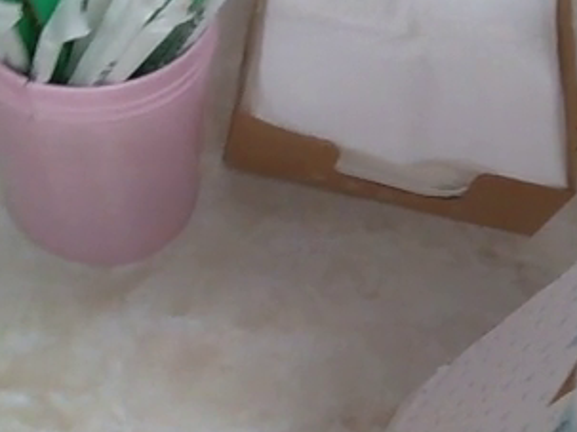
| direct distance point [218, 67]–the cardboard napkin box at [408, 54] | 12 centimeters |
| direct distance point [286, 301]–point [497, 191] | 14 centimeters |
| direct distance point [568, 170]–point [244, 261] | 20 centimeters |
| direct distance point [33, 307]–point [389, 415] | 20 centimeters |
